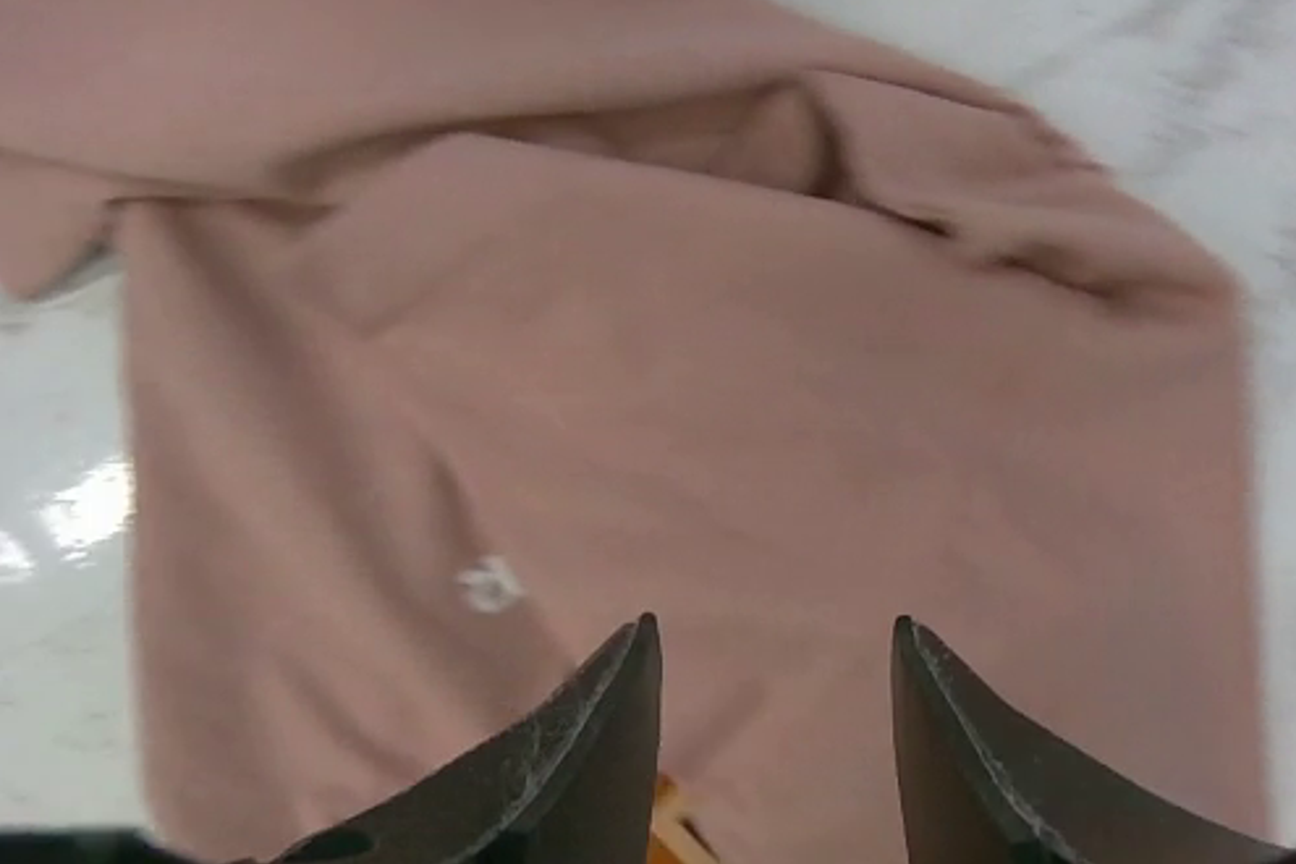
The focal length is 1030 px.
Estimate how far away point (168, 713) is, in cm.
26.8
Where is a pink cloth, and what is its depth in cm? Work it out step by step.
Position in the image: (579, 265)
Edges: (140, 513), (1244, 513)
Span in pixels = 1244 - 140 = 1104 px
Actual span ≈ 30.9 cm
Depth = focal length × actual span / span in pixels = 1030 × 30.9 / 1104 = 28.8 cm
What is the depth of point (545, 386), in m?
0.280
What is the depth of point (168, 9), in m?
0.238
